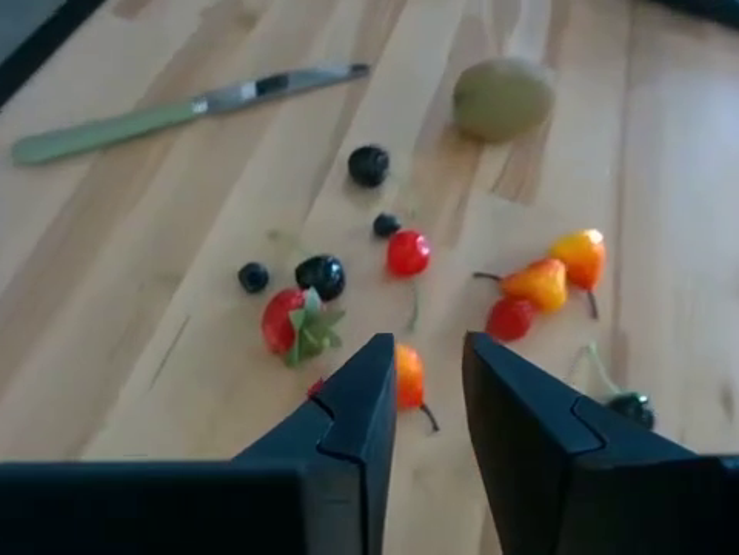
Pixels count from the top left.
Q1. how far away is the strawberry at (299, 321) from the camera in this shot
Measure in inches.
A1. Its depth is about 8.9 inches.

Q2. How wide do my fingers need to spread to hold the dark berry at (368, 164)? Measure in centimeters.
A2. I'd put it at 2.3 centimeters.

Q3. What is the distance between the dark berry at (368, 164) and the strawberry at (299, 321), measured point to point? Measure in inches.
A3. Best guess: 4.3 inches.

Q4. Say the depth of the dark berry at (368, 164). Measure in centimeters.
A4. 29.0 centimeters from the camera.

